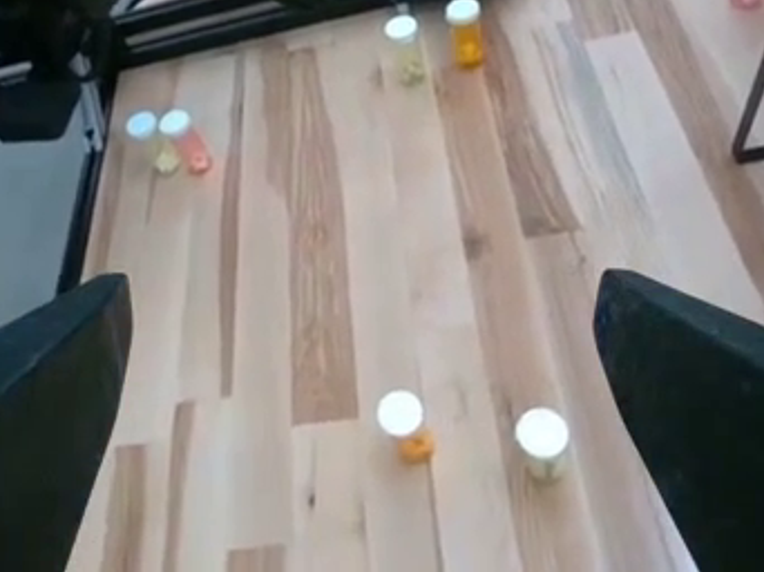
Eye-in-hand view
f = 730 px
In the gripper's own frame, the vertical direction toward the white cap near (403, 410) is down.
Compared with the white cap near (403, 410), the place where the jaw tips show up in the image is higher.
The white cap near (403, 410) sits 12.9 in from the gripper's fingertips.
